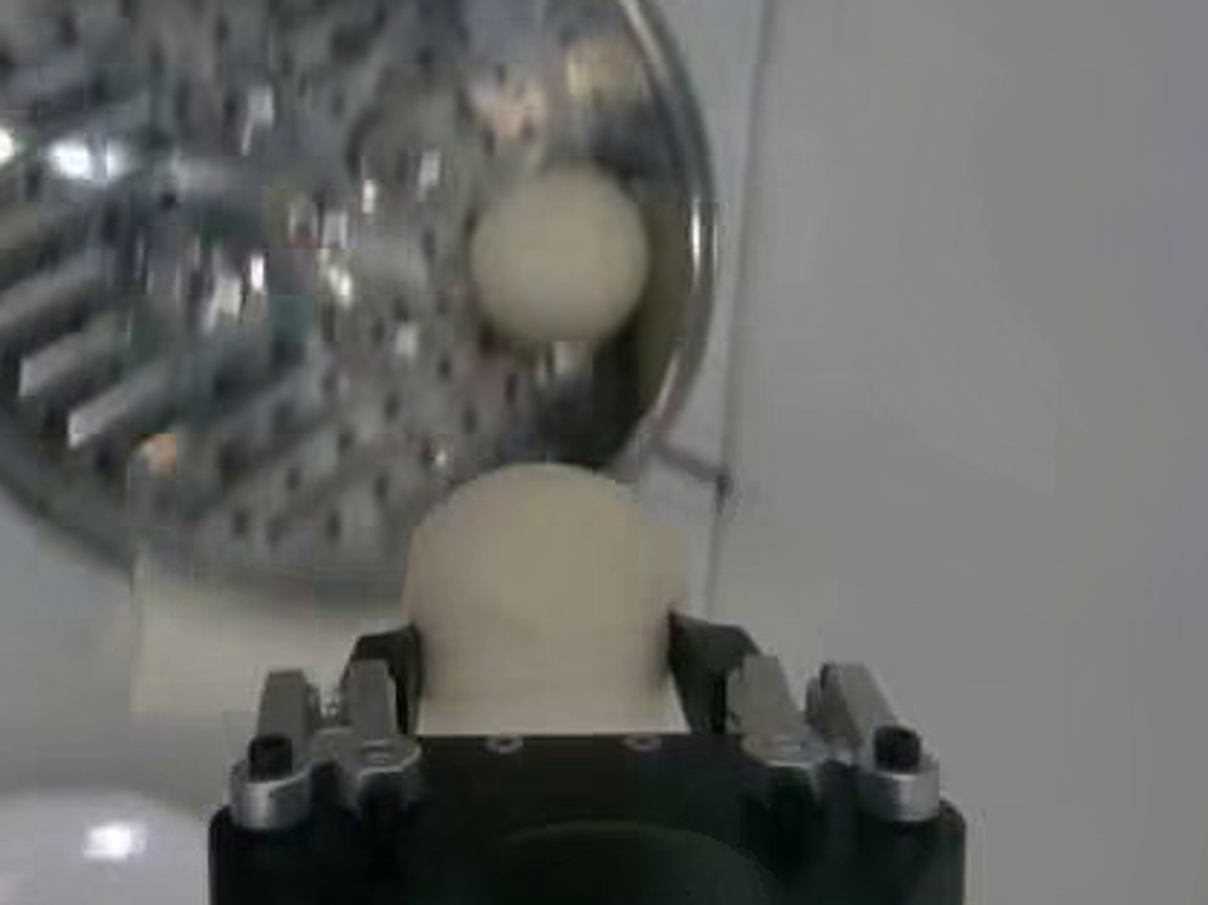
Input: Set the gripper width for the resting bun @ x=559, y=250: how wide is it in centimetres? Round it.
Output: 7
Input: From where this photo was taken, how far away is the resting bun @ x=559, y=250 in centimetres? Round it.
Output: 39
Input: I'm wondering how far the resting bun @ x=559, y=250 is from the held bun @ x=536, y=556. (in centimetres) Round it.
Output: 19
Input: What's the z-distance of the held bun @ x=536, y=556 from the camera in centimetres? Round it.
Output: 23
